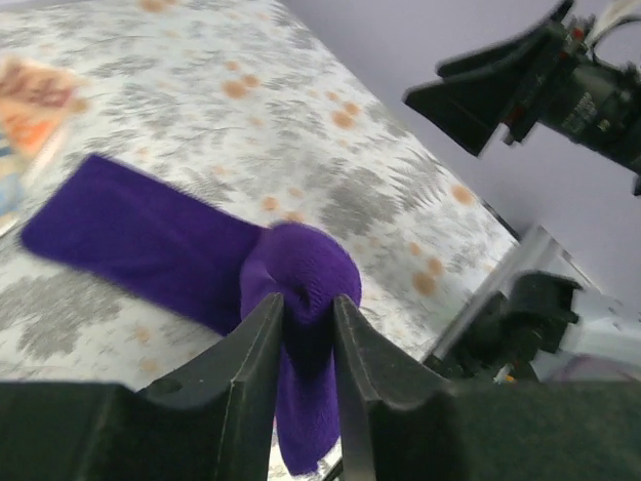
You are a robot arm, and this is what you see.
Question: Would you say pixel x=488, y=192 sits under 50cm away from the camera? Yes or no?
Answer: No

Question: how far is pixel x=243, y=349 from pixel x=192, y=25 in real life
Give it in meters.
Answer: Approximately 0.741m

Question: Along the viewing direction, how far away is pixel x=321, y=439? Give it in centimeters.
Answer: Approximately 16.3cm

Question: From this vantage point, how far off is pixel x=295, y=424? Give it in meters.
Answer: Approximately 0.160m

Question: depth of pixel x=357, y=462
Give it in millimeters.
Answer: Approximately 73mm

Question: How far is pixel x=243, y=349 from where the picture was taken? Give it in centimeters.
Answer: Approximately 9.4cm

